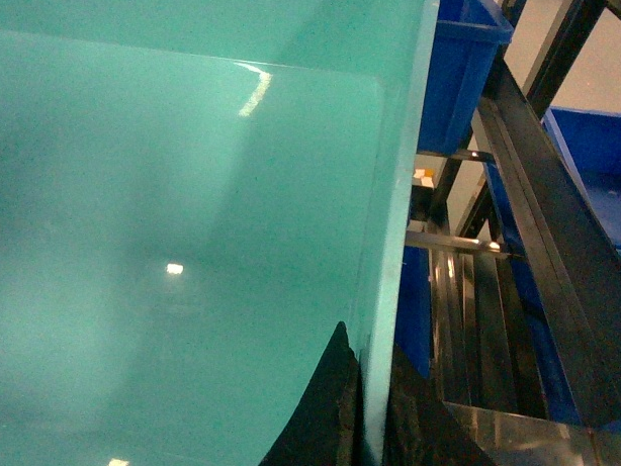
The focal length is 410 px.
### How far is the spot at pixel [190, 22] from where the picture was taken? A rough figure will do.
about 21 centimetres

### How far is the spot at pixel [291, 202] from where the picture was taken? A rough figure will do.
about 19 centimetres

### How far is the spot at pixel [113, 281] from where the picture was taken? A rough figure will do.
about 18 centimetres

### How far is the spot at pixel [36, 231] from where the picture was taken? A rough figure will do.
about 20 centimetres

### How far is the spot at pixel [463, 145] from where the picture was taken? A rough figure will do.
about 68 centimetres

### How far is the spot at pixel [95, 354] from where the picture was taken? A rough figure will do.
about 17 centimetres

